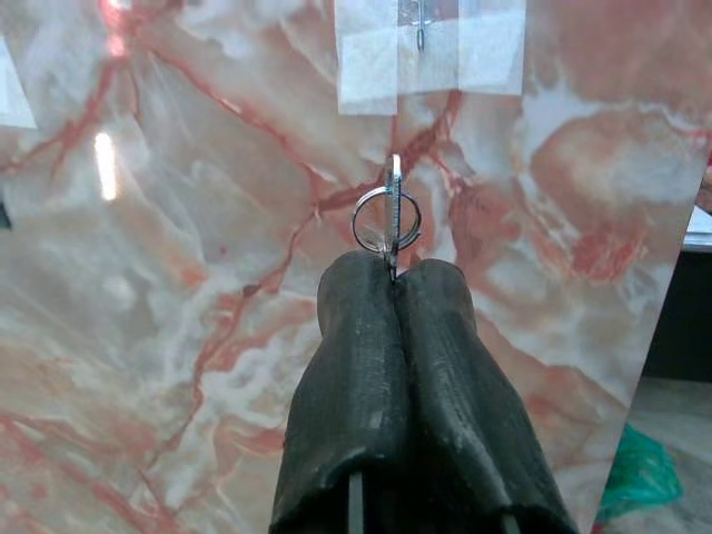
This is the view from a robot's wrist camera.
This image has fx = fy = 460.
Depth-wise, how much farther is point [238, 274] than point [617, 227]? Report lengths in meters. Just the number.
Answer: 0.044
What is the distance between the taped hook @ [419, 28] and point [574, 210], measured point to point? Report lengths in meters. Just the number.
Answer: 0.141
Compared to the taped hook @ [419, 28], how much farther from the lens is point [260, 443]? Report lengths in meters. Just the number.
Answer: 0.138
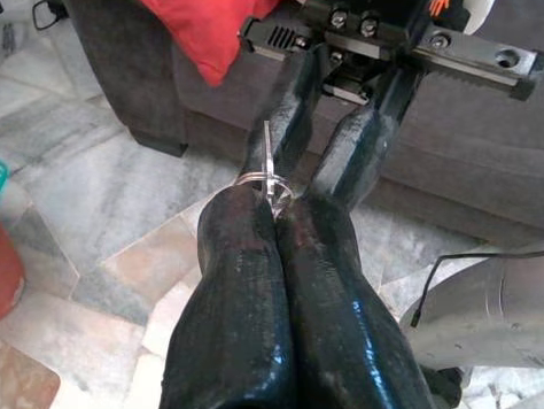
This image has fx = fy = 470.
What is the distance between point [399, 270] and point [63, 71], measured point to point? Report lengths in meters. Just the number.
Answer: 1.009
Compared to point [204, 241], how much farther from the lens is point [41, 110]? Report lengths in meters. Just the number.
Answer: 1.068
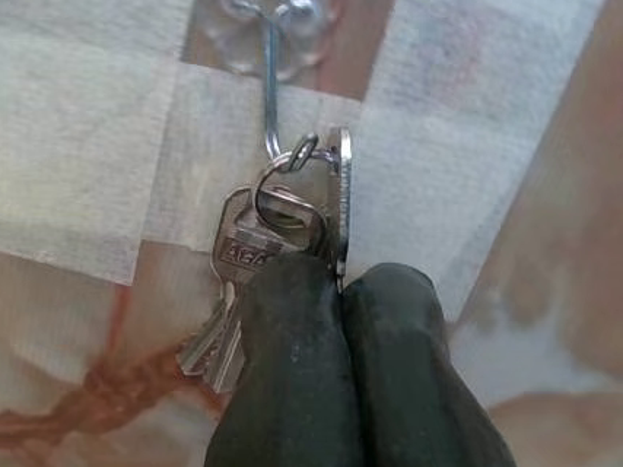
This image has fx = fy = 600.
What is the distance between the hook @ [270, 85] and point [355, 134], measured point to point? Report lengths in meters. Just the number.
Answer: 0.018
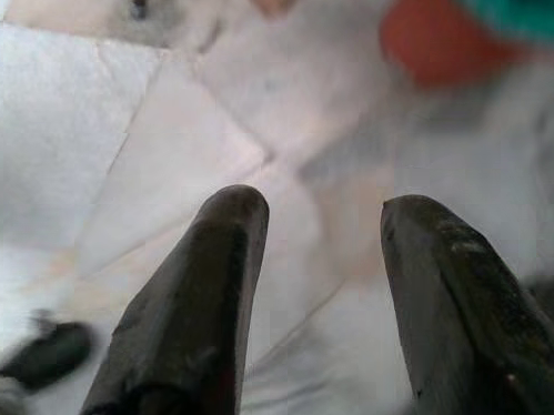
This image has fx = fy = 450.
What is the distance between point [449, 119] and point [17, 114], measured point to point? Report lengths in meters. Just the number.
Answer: 0.729
